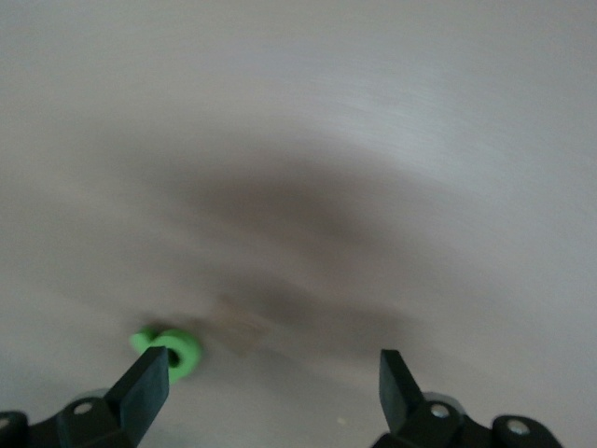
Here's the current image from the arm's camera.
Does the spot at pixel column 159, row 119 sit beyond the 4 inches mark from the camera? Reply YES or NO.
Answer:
YES
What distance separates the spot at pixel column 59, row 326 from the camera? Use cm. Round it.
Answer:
20 centimeters
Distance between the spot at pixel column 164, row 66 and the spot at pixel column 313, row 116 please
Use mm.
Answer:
73 millimeters
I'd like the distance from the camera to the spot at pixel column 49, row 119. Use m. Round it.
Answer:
0.18 meters
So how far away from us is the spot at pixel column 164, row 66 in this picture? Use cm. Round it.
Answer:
17 centimeters
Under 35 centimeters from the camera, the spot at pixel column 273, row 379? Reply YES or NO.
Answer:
YES
